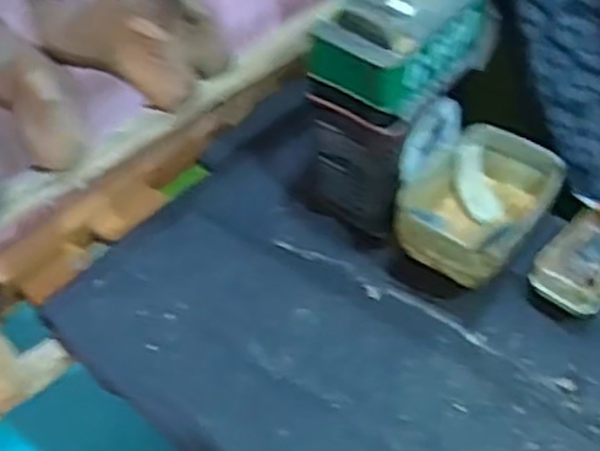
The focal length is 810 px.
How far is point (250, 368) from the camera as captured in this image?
814mm

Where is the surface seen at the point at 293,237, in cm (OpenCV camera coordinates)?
(-0.7, 1.5, 97.7)

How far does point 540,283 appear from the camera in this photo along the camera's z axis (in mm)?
822

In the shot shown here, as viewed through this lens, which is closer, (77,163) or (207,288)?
(77,163)

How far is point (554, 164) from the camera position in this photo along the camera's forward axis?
0.894 m

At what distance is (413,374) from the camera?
78.5cm

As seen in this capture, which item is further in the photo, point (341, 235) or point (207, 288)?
point (341, 235)

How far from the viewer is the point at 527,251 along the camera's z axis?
861mm

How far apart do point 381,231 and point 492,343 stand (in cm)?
17.1

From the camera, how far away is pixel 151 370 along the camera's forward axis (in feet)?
2.666

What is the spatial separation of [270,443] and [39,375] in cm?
25.9

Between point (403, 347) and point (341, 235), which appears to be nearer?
point (403, 347)

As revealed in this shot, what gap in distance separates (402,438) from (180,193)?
42.2 cm

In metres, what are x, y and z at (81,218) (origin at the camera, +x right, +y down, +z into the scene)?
(-0.250, -0.006, 0.949)

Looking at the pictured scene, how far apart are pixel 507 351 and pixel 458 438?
13.6 cm

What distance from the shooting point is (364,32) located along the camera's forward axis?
29.99 inches

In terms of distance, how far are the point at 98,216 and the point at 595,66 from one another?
1.949 ft

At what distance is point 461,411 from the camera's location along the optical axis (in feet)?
2.464

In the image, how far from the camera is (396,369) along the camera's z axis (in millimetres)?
792

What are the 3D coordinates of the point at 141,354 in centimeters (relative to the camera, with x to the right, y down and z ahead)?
(-16.0, 13.2, 82.4)

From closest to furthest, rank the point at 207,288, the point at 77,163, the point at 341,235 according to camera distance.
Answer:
the point at 77,163 < the point at 207,288 < the point at 341,235

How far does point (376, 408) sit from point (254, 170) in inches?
14.16

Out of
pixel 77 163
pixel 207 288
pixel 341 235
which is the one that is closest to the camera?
pixel 77 163
